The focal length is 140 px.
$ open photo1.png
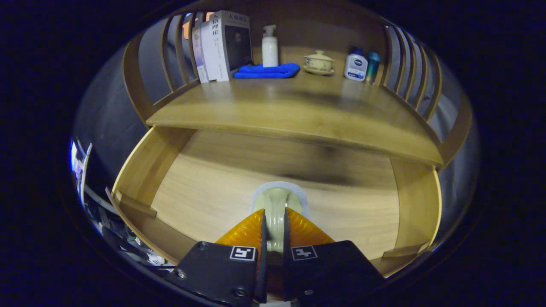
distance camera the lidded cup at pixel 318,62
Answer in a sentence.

The distance between the lens and the lidded cup at pixel 318,62 is 24.5 cm.

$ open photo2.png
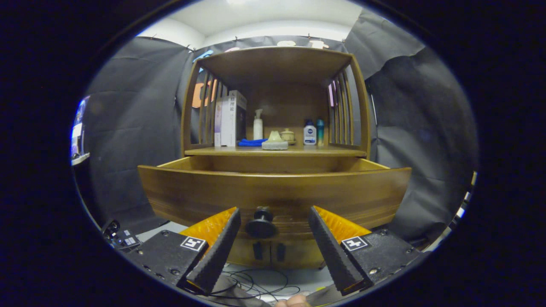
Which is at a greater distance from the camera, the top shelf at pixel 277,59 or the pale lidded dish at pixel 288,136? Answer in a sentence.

Comparing the top shelf at pixel 277,59 with the pale lidded dish at pixel 288,136, the object at greater depth is the pale lidded dish.

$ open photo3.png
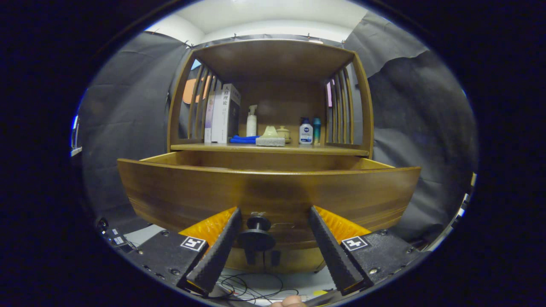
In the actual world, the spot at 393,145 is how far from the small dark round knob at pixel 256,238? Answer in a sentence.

As the crow flies, the spot at 393,145 to the small dark round knob at pixel 256,238 is 96.3 cm.

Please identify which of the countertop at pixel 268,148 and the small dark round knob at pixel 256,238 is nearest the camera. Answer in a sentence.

Between the small dark round knob at pixel 256,238 and the countertop at pixel 268,148, the nearer to the camera turns out to be the small dark round knob.

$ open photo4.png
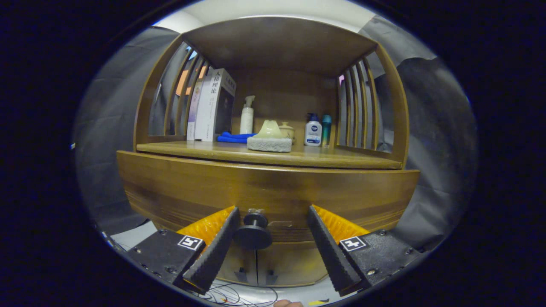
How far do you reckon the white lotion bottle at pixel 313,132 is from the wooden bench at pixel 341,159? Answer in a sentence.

As the crow flies, the white lotion bottle at pixel 313,132 to the wooden bench at pixel 341,159 is 32.5 cm.

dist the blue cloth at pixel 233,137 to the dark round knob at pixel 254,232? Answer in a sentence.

The real-world distance between the blue cloth at pixel 233,137 and the dark round knob at pixel 254,232 is approximately 30.9 cm.

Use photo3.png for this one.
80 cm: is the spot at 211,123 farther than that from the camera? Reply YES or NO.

NO.

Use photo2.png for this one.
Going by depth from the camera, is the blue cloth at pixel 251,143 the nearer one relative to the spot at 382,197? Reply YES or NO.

NO.

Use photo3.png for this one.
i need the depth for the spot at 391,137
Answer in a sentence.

The spot at 391,137 lies at roughly 66.1 cm from the camera.

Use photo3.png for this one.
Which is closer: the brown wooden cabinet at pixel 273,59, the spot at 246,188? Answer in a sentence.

Out of the brown wooden cabinet at pixel 273,59 and the spot at 246,188, closest to the camera is the spot at 246,188.

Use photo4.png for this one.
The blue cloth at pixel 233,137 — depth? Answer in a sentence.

From where the picture was taken, the blue cloth at pixel 233,137 is about 36.6 cm away.

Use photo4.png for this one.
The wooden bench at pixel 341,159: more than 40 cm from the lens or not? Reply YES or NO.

NO.

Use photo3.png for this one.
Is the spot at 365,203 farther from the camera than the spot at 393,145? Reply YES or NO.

NO.

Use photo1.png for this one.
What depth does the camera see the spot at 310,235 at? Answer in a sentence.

The estimated depth of the spot at 310,235 from the camera is 8.5 cm.

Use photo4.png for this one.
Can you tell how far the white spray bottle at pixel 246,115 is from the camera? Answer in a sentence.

The distance from the camera to the white spray bottle at pixel 246,115 is 45.2 cm.

